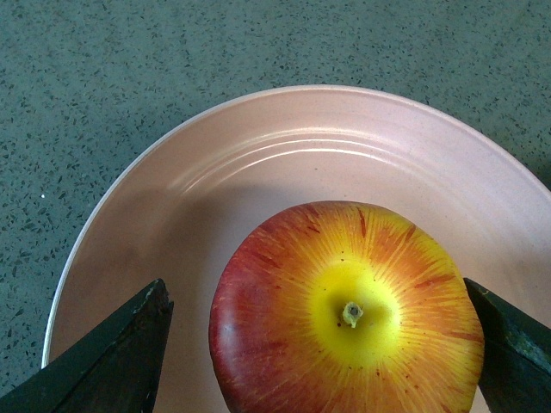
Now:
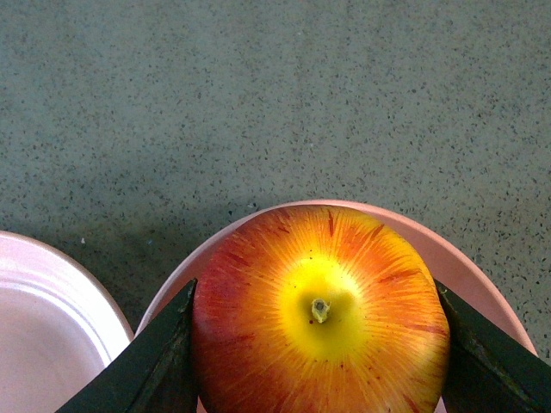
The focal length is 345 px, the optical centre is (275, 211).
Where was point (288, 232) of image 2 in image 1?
moved
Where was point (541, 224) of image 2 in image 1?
out of view
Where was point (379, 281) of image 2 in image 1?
moved
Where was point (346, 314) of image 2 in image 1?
moved
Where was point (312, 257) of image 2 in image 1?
moved
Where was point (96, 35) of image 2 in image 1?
out of view
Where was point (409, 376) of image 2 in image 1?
moved
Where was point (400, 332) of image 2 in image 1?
moved
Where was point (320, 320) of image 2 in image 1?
moved
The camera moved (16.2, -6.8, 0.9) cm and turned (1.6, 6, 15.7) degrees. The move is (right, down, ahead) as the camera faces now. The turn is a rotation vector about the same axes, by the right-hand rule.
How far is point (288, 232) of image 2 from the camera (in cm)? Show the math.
Match in image 1: it moved, so can't triangulate
Estimated depth ~ 8.5 cm
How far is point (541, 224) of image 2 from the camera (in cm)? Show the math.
Match in image 1: out of view, so can't triangulate
Estimated depth ~ 19.3 cm
